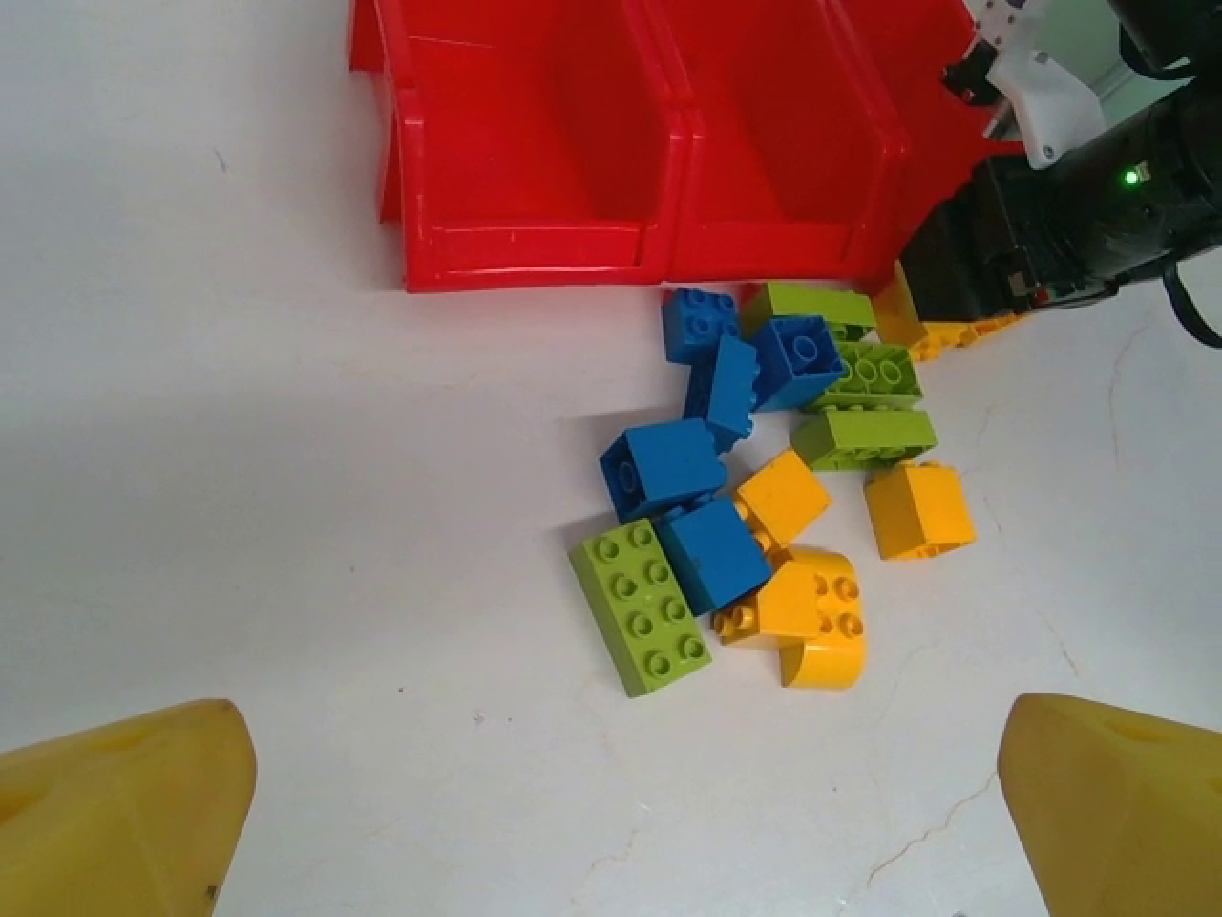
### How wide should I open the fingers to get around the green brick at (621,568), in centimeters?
About 3.5 cm.

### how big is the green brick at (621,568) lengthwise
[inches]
About 2.4 in.

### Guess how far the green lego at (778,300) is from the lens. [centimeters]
About 36.3 cm.

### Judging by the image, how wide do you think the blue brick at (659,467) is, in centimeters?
About 3.4 cm.

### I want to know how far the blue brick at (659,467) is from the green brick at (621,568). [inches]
About 1.7 in.

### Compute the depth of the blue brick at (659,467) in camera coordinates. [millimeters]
About 306 mm.

